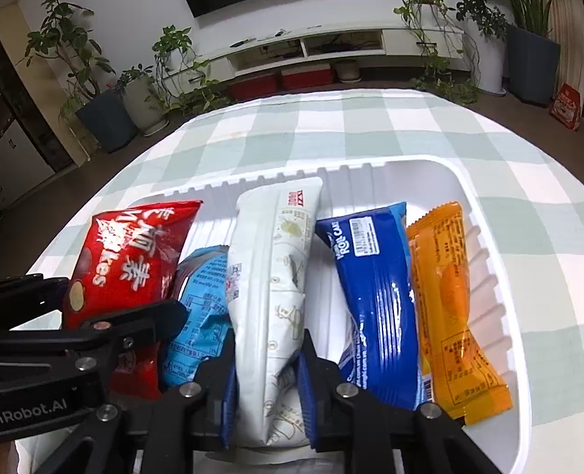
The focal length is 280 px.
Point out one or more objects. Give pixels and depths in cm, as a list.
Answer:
- white tray (497, 290): 10.1 cm
- orange packet (448, 298): 10.8 cm
- dark blue roll-cake packet (380, 298): 11.0 cm
- white packet (270, 279): 10.4 cm
- light blue packet (197, 311): 12.7 cm

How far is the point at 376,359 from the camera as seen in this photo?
99mm

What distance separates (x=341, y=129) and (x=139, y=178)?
9.92 inches

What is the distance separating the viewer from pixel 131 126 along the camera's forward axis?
193.2 cm

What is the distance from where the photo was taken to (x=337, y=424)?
63 millimetres

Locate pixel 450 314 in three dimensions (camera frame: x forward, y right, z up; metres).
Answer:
(0.102, 0.069, -0.031)

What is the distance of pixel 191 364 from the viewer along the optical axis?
0.371ft

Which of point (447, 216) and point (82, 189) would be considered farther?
point (82, 189)

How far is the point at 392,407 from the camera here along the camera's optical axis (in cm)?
6.8

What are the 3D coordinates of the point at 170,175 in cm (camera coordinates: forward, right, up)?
(29.4, -13.7, 7.3)

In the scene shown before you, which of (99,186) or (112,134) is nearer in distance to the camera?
(99,186)

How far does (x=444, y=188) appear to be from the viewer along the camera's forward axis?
16.2 cm

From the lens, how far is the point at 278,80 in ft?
5.695

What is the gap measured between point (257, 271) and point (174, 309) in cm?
4.7

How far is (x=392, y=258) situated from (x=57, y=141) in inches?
123.72

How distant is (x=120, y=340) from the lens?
8.5 centimetres

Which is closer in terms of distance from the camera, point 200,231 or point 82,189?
point 200,231

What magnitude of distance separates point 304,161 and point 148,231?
0.158 meters
